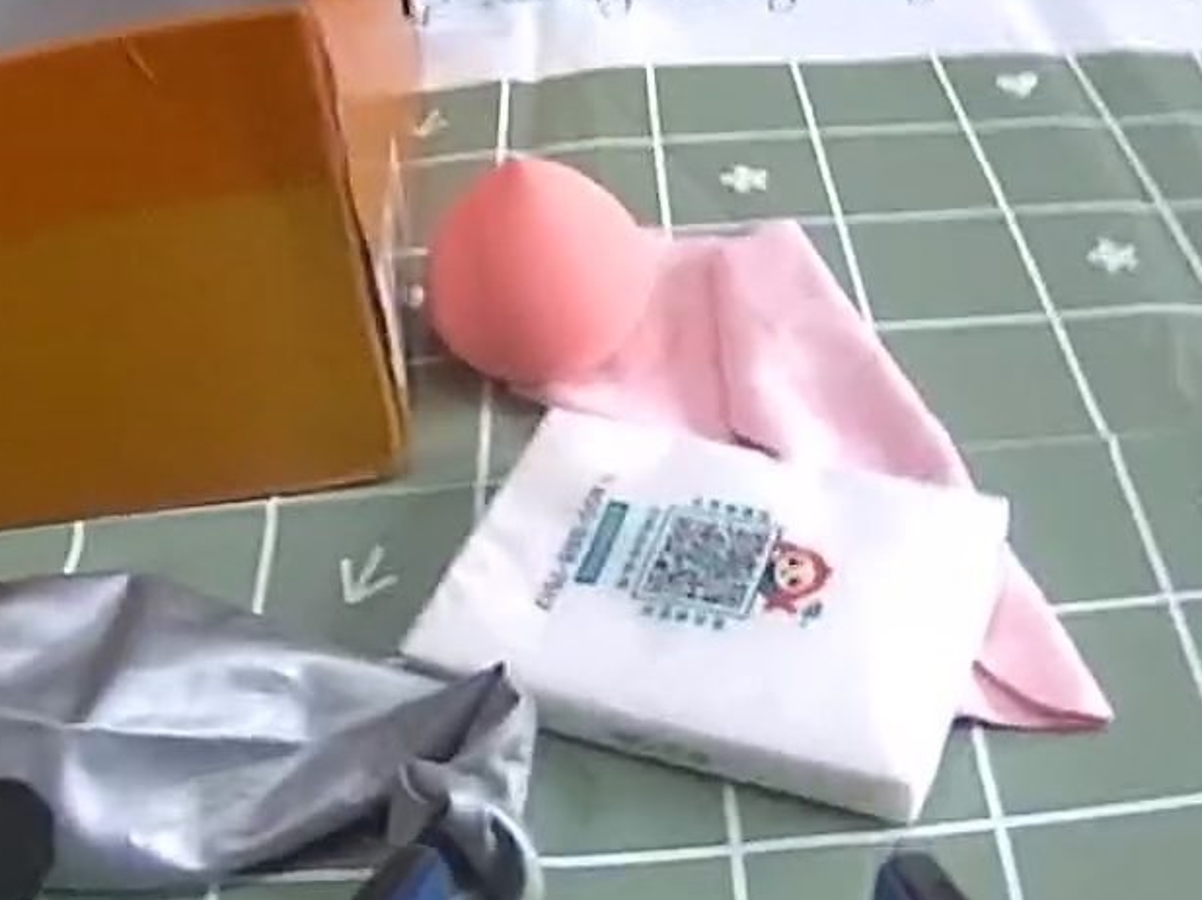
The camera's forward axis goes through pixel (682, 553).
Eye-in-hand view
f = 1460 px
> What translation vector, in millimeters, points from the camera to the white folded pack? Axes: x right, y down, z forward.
(11, 13, 259)
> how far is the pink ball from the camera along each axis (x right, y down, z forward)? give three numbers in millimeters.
(-30, -54, 313)
